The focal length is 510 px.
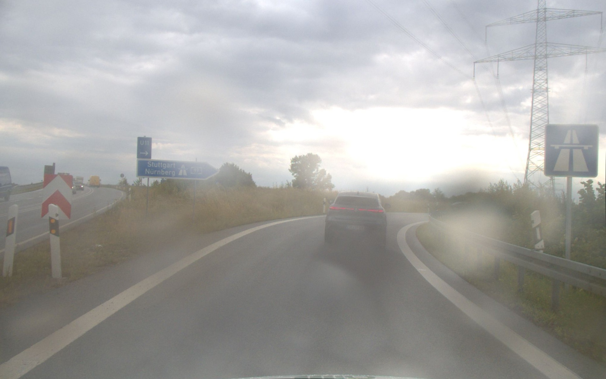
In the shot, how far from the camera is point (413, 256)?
12887 millimetres

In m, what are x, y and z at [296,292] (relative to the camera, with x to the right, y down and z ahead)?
(-0.18, 1.51, 7.61)

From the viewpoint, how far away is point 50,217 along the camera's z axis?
28.9ft

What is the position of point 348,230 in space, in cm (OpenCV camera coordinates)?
(108, 111, 1362)

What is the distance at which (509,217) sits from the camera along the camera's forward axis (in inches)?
316

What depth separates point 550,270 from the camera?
8091mm

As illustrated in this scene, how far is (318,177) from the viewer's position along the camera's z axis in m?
13.6

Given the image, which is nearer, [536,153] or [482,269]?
[536,153]

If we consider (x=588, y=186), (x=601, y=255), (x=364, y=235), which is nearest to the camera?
(x=588, y=186)

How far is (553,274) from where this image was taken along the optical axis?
7738 millimetres

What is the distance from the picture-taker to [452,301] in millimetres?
7494

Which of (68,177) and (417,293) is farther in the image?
(68,177)

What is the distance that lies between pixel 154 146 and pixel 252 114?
176 inches

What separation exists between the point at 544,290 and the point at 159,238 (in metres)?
9.71

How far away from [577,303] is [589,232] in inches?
138

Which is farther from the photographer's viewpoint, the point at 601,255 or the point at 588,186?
the point at 601,255

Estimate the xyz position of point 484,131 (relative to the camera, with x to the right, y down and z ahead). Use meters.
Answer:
(3.03, -0.89, 8.75)

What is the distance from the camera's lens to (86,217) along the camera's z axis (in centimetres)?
911

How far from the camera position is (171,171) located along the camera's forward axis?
72.8ft

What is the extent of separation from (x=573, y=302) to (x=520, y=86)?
3434 mm

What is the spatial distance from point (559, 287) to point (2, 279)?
333 inches

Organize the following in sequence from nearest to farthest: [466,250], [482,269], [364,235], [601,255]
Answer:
1. [601,255]
2. [482,269]
3. [364,235]
4. [466,250]

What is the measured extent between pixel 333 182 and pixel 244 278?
565 cm
